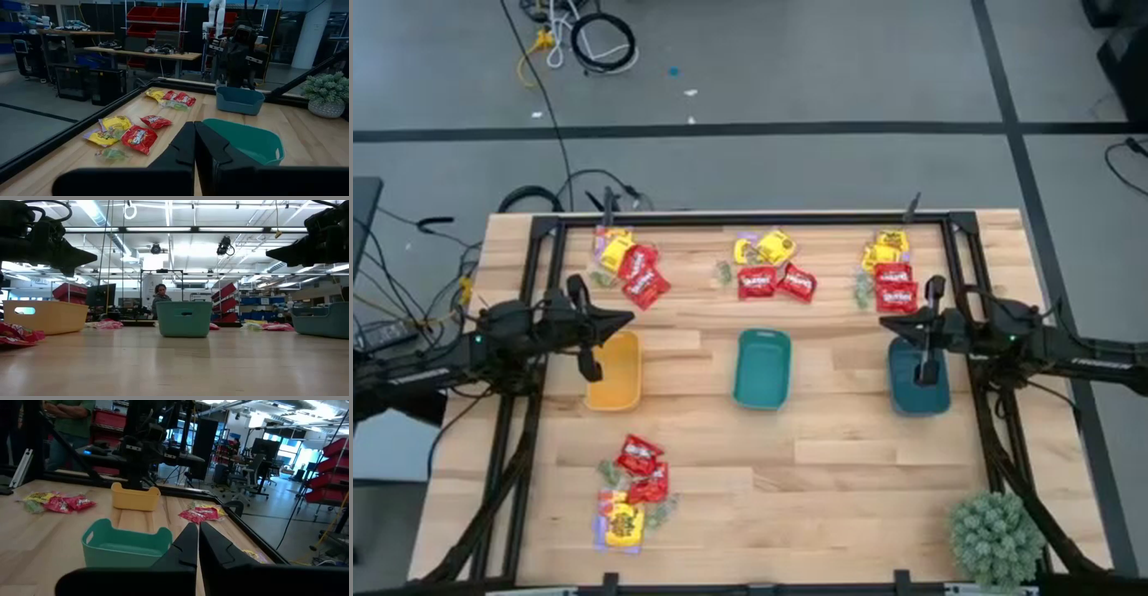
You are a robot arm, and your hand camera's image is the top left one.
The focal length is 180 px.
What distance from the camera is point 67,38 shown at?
2.971 m

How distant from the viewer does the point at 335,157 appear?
1.277 feet

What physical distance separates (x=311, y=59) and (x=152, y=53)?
3970mm

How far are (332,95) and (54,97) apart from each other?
3275 mm

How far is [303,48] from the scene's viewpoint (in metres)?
4.204

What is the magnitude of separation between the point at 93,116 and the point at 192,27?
3444 millimetres

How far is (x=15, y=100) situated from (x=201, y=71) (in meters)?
3.209

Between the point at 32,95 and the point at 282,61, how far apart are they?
5.331 m

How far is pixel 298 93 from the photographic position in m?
0.731

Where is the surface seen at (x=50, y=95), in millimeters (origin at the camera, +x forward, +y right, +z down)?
(2853, -2042, -76)

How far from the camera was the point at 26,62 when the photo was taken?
3379mm

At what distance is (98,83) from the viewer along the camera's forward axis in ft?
8.243

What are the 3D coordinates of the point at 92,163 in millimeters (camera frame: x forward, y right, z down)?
(326, -154, 120)

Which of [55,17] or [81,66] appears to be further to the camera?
[55,17]

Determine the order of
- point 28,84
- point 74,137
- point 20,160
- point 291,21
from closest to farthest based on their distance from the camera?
point 20,160
point 74,137
point 28,84
point 291,21

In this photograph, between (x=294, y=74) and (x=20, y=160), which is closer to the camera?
(x=20, y=160)

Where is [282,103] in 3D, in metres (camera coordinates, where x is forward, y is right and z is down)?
(0.680, 0.413, 0.016)

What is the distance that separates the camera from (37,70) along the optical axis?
10.930 ft

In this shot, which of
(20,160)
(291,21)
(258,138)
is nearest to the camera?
(20,160)

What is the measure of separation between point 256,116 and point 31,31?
4.076 metres

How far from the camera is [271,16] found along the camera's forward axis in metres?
3.880

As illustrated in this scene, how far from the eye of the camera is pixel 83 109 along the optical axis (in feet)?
7.962

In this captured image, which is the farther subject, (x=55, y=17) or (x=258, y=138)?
(x=55, y=17)
